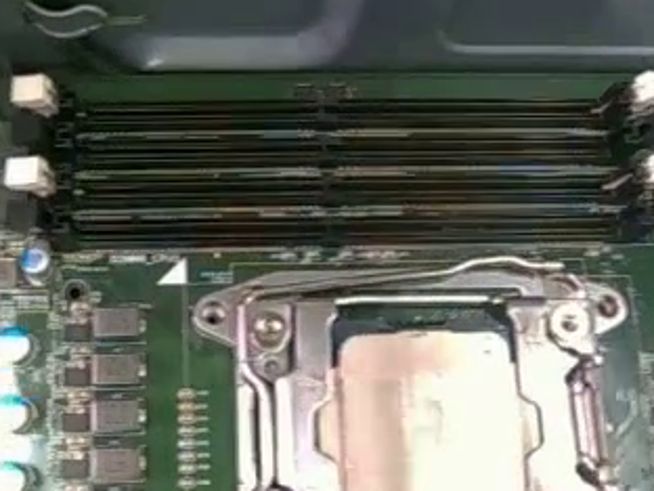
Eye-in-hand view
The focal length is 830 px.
Query: How much is the distance from pixel (541,45) to the silver-grey square cpu at (426,427)? Roughly is fine.
Result: Approximately 101 mm.
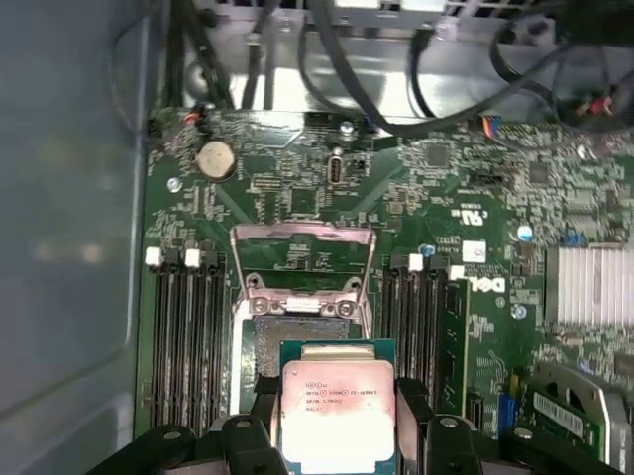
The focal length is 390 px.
Query: How much is the distance from the open socket at (280,328) to pixel (60,133)? Roughly is fine.
Result: Approximately 135 mm.
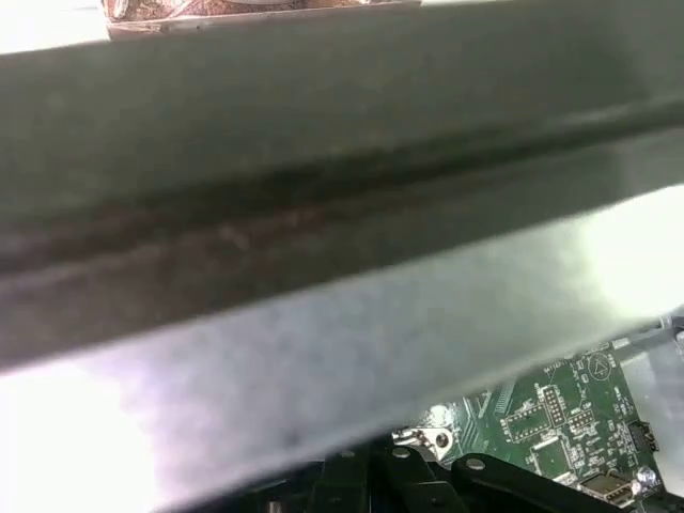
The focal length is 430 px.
Query: How much is the distance from pixel (504,455) to pixel (565,378)? Roughly is fine.
Result: Approximately 45 mm.
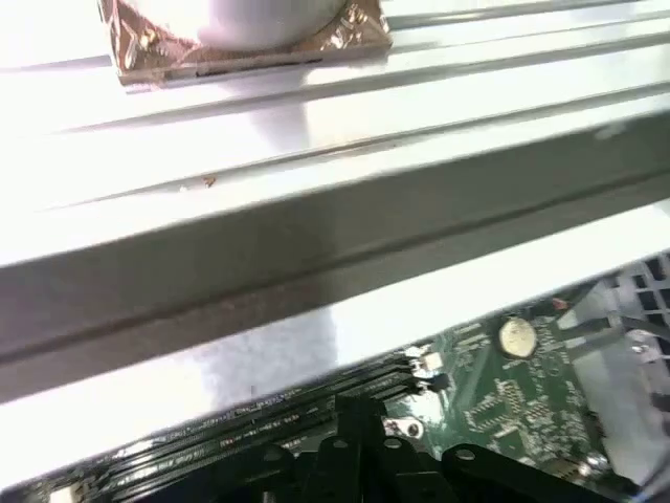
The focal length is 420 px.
Query: How much is the distance from pixel (597,364) to pixel (208,97)? Roughly is fine.
Result: Approximately 264 mm.
